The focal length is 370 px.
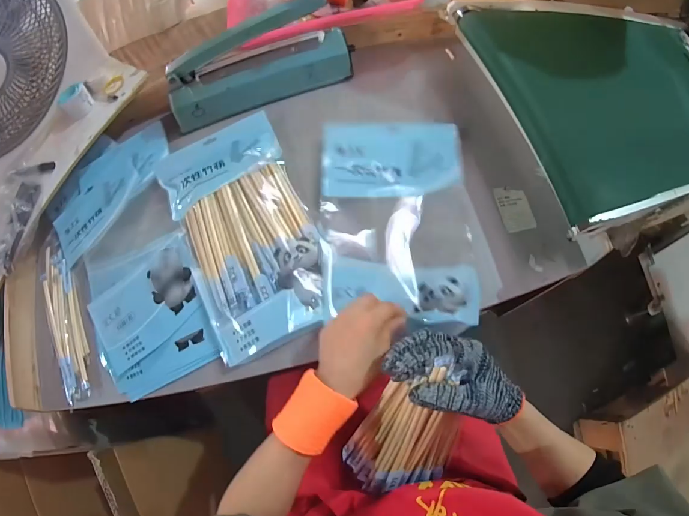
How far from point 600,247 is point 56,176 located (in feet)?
2.751

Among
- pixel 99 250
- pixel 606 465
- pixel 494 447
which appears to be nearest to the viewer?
pixel 606 465

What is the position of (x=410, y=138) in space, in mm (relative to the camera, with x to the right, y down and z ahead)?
(95, -175, 515)

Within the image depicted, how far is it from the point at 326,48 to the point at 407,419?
528 millimetres

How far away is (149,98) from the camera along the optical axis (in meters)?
0.547

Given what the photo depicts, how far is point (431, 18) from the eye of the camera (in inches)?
21.96

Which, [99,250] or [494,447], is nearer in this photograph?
[494,447]

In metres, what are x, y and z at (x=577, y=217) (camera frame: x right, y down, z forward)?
(0.275, -0.047, 0.375)

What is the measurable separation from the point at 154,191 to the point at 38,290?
0.288 metres

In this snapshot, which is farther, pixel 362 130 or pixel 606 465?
pixel 362 130

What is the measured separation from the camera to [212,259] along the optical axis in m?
0.451

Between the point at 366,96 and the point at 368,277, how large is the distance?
0.299 meters

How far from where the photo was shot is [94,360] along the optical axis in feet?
1.448

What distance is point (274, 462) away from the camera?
0.317m

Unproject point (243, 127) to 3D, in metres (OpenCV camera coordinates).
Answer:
(-0.162, -0.204, 0.542)

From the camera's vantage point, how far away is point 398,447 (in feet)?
1.126

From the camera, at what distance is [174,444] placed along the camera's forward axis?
0.620 meters

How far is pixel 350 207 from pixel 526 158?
28.5 cm

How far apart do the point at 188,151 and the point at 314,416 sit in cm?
42.2

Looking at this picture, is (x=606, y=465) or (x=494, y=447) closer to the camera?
(x=606, y=465)

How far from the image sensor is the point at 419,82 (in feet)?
1.833

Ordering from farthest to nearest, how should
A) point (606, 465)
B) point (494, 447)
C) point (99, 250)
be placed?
point (99, 250) → point (494, 447) → point (606, 465)

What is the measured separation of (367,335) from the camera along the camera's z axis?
35.4 centimetres
